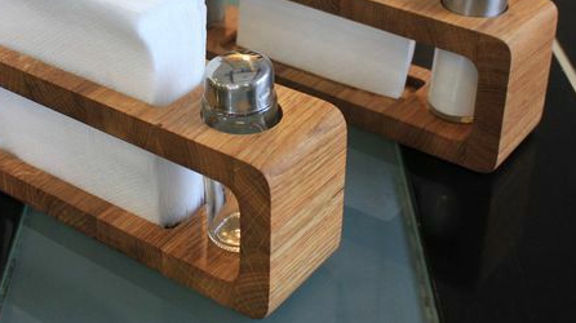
* **estimated depth of the glass pepper shaker at <235, 115>:** 712 millimetres
* **estimated depth of the folded napkin at <94, 47>:** 739 millimetres
* **estimated depth of the stainless steel shaker cap at <239, 84>:** 706 millimetres
* **estimated depth of the wooden napkin holder at <177, 135>:** 709 millimetres
